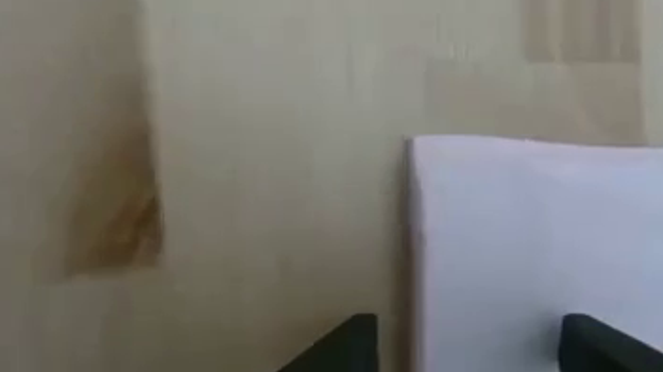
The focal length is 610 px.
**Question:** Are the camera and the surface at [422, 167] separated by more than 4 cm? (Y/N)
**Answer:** Y

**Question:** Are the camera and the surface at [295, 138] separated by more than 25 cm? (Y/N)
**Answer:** N

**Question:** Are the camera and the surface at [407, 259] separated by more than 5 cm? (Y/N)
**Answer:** Y

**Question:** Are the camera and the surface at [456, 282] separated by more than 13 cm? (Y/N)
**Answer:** N

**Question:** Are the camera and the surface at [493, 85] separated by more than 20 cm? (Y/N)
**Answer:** N

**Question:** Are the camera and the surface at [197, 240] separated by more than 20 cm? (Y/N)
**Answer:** N

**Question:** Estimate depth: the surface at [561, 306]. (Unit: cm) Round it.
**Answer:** Approx. 11 cm

